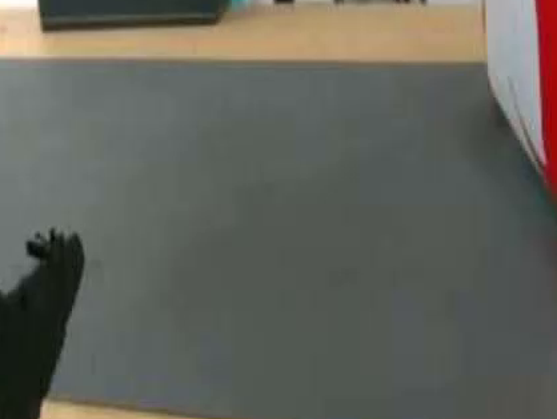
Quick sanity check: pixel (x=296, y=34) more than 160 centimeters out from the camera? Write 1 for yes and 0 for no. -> 0
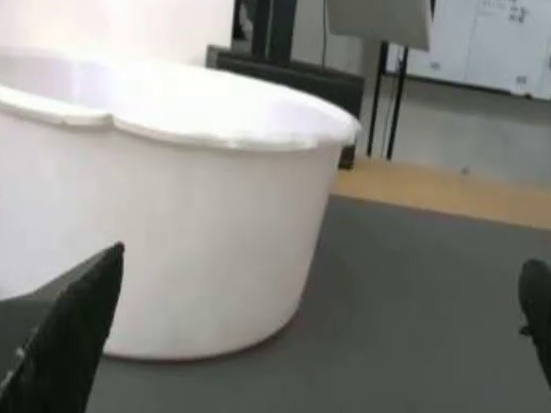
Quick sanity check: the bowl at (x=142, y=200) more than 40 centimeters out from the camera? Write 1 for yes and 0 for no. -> 0
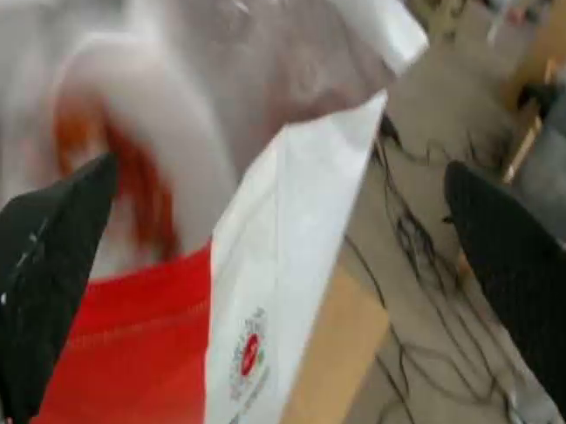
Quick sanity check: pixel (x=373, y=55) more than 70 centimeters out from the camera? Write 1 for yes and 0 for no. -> 0
